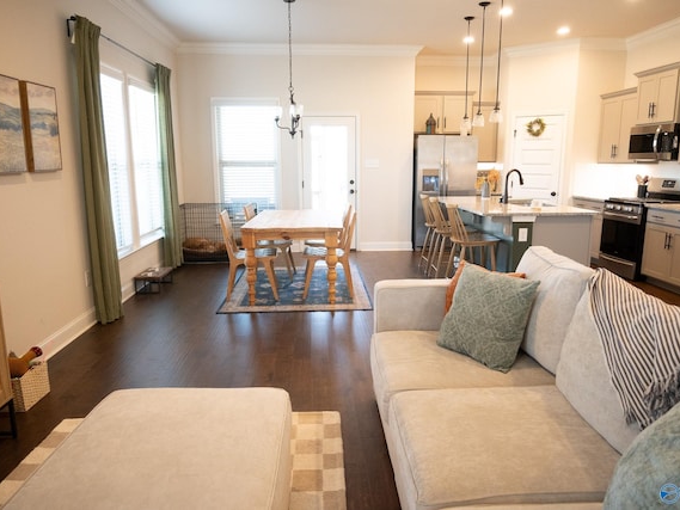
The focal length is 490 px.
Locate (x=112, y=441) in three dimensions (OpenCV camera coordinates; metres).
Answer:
(-0.72, 0.60, 1.58)

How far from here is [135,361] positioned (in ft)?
11.2

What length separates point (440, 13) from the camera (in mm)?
5337

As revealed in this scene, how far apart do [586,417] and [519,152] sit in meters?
6.24

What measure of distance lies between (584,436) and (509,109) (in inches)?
255

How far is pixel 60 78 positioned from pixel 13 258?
145 centimetres

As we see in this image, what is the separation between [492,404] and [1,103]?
320 centimetres

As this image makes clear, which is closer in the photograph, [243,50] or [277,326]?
[277,326]

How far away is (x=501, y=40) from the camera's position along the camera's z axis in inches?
256

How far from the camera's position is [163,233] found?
20.0ft

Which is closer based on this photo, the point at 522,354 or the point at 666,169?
the point at 522,354

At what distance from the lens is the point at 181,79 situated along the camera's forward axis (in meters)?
6.87

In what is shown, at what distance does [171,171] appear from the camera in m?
6.13

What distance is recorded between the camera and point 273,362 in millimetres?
3368

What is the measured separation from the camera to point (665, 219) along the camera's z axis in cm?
510

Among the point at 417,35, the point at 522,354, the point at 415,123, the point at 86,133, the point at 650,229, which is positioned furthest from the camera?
the point at 415,123

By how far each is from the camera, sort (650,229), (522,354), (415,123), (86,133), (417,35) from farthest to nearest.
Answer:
(415,123) → (417,35) → (650,229) → (86,133) → (522,354)

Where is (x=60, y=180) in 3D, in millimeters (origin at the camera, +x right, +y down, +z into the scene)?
(-2092, -555, 3703)

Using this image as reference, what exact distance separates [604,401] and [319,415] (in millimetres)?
1483

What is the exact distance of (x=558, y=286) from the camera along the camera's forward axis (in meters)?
2.05

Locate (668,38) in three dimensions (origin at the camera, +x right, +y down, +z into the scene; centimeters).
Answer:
(394, -259, 577)

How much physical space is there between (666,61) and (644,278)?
2.66 meters

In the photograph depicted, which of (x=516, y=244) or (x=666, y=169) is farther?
(x=666, y=169)
